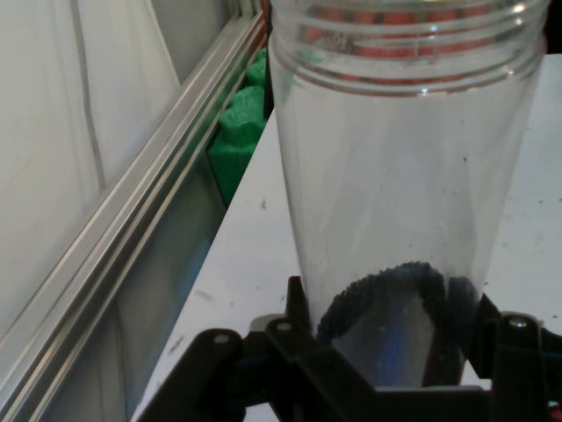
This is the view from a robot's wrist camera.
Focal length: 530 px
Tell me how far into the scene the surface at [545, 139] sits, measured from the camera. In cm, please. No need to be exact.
Approximately 56 cm.

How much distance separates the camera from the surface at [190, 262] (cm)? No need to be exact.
Approximately 93 cm.

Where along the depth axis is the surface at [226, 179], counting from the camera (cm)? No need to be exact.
Approximately 89 cm.

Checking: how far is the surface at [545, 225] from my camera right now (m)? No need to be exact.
Approximately 0.47 m.

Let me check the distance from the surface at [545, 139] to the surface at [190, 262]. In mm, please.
Approximately 598 mm.

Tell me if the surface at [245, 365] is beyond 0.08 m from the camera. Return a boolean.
True

